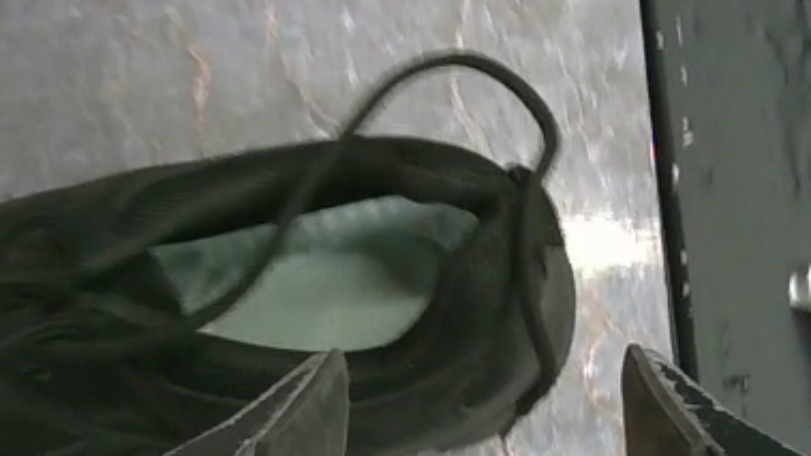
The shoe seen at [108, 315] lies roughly 8.6 cm from the fingertips.
